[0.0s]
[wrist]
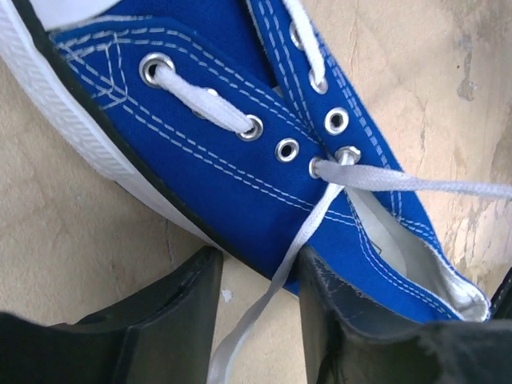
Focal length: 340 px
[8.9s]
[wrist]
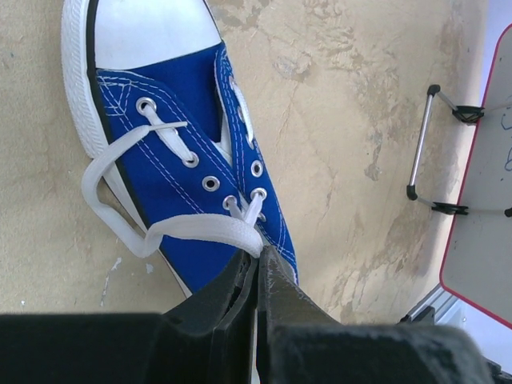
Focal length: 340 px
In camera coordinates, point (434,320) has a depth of 57 centimeters.
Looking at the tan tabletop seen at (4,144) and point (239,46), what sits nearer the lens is the tan tabletop seen at (4,144).
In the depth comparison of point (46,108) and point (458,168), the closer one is point (46,108).
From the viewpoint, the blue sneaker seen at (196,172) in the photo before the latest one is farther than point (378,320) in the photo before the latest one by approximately 4 centimeters.
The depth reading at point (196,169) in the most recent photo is 19 centimeters.
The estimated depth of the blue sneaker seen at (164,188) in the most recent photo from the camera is 19 centimeters.
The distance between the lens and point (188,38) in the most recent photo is 17 centimeters.
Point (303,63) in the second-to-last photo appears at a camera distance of 11 centimeters.
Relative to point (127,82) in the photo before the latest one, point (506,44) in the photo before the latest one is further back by 23 centimeters.
